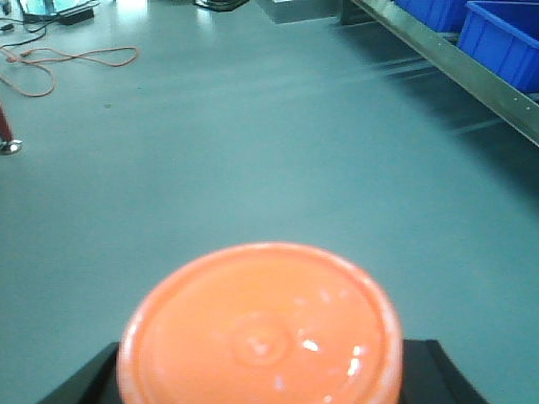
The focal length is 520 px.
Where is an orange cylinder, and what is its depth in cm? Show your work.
Location: (259, 350)
Opposite edges: (117, 371), (402, 371)
Size in pixels = 402 - 117 = 285 px
Physical size ~ 5.2 cm
Distance = focal length * physical size / size in pixels = 520 * 5.2 / 285 = 9.5 cm
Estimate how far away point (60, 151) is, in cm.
192.3
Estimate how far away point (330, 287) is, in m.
0.108
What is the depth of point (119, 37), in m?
2.607
